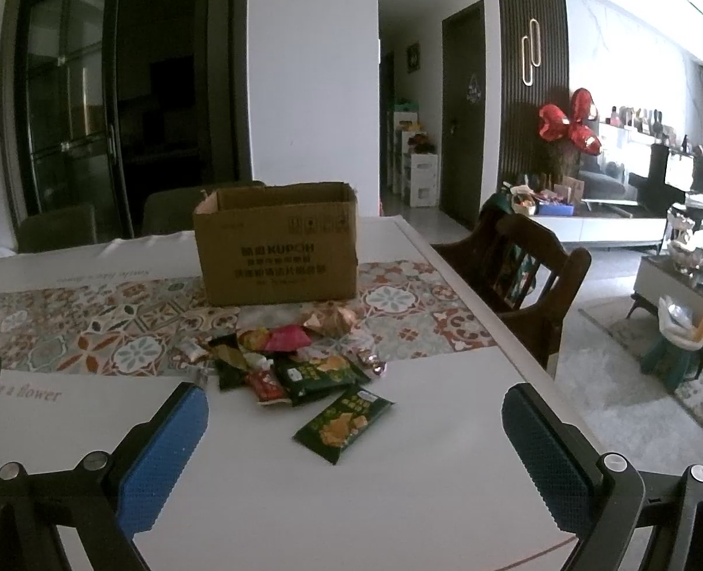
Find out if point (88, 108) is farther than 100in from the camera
no
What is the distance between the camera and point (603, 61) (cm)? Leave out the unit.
210.6
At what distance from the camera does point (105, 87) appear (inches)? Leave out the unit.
51.3
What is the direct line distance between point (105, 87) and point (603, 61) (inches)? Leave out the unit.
145.5
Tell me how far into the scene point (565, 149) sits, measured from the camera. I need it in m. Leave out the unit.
2.304
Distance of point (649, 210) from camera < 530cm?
yes
